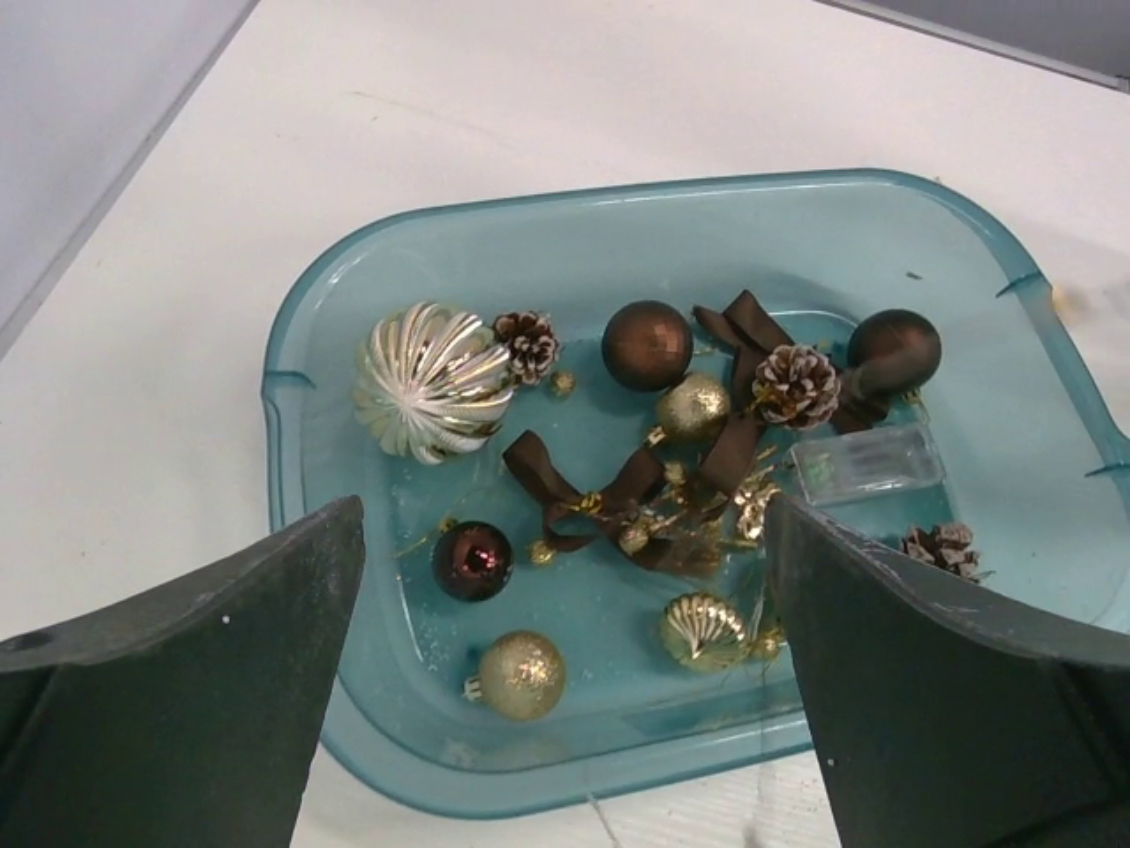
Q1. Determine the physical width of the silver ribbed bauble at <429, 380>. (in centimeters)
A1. 6.8 cm

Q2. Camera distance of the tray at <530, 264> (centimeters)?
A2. 35.0 cm

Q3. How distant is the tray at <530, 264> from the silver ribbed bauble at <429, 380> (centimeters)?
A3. 9.1 cm

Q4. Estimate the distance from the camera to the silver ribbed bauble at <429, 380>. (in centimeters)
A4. 29.7 cm

